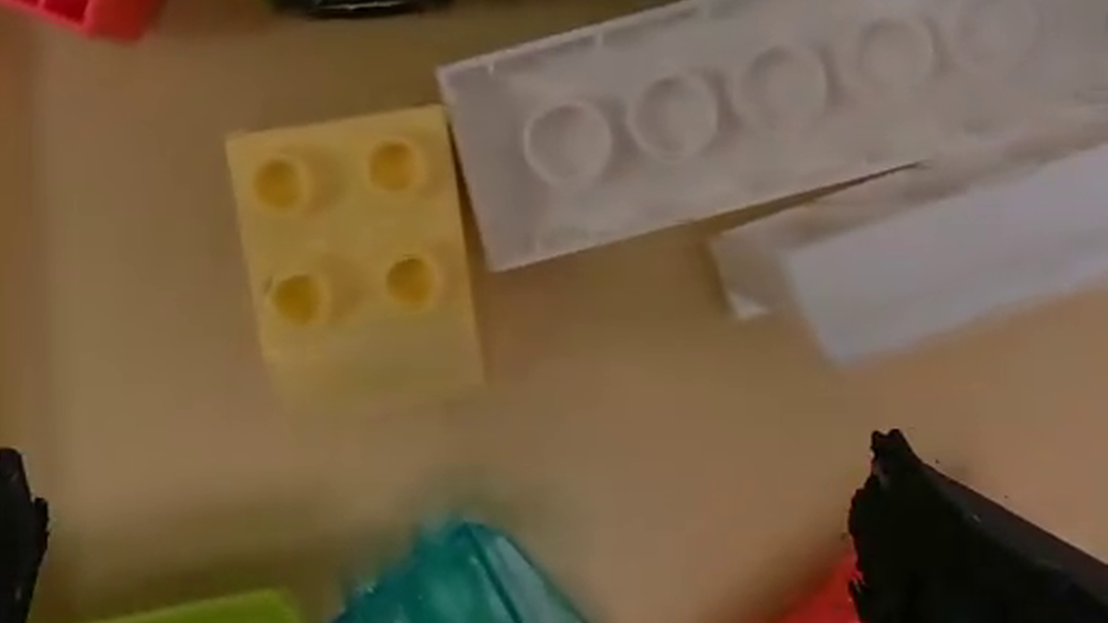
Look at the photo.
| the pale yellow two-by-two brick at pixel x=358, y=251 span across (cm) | 3.2 |
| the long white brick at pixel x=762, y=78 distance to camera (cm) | 12.6 |
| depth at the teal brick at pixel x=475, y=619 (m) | 0.140 |
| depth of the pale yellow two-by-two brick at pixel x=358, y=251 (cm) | 12.0 |
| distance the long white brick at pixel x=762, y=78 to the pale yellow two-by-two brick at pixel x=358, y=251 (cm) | 6.5 |
